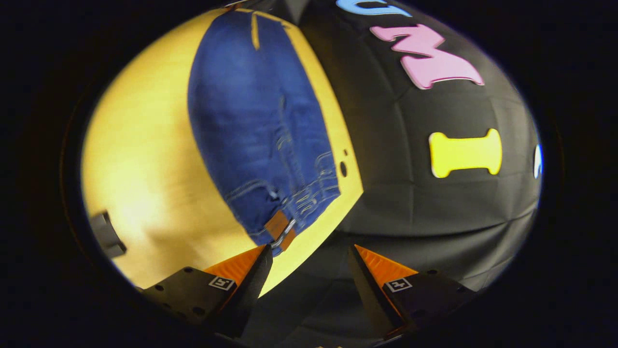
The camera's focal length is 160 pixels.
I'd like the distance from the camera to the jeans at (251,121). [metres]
0.234 m
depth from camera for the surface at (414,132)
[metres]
0.409 m
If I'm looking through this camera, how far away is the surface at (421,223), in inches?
19.2 in
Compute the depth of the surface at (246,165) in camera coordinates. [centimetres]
22.5 cm
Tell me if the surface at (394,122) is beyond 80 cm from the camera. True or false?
False
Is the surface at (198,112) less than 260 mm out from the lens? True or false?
True
